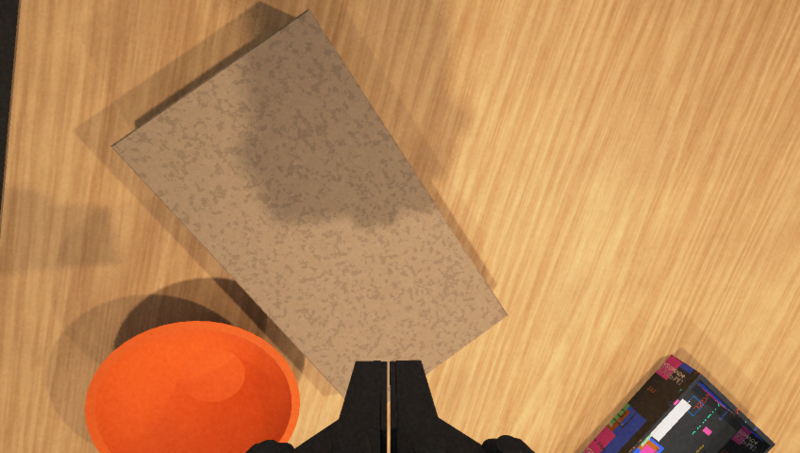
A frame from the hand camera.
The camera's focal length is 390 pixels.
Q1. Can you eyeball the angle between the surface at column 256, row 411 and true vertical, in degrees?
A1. 47°

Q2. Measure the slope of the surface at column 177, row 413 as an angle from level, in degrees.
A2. 41°

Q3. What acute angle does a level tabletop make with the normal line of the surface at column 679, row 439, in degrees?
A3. 90°

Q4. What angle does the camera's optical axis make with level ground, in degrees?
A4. 71°

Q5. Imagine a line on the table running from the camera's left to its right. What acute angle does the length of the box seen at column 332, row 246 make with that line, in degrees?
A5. 56°

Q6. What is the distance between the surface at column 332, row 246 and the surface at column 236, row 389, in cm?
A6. 11 cm

